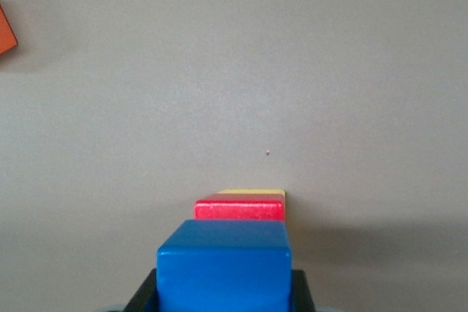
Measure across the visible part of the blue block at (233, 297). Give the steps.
True size: about 4.9 cm
Opposite edges: (159, 297), (289, 297)
Size in the image = 289 - 159 = 130 px
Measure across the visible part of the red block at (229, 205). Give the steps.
True size: about 4.9 cm
Opposite edges: (194, 205), (284, 207)
Size in the image = sqrt((284 - 194)^2 + (207 - 205)^2) = 90 px
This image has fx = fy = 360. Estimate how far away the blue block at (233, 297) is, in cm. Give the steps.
Distance from the camera = focal length * true size / size in the image = 360 * 4.9 / 130 = 13.6 cm
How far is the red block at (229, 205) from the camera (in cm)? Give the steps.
Distance from the camera = focal length * true size / size in the image = 360 * 4.9 / 90 = 19.6 cm
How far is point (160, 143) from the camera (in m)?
0.302
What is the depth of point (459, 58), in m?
0.279
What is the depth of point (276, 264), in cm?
13.6
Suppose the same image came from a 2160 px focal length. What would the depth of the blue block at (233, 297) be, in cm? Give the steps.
Distance from the camera = focal length * true size / size in the image = 2160 * 4.9 / 130 = 81.4 cm
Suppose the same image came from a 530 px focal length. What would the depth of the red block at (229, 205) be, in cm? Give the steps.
Distance from the camera = focal length * true size / size in the image = 530 * 4.9 / 90 = 28.9 cm
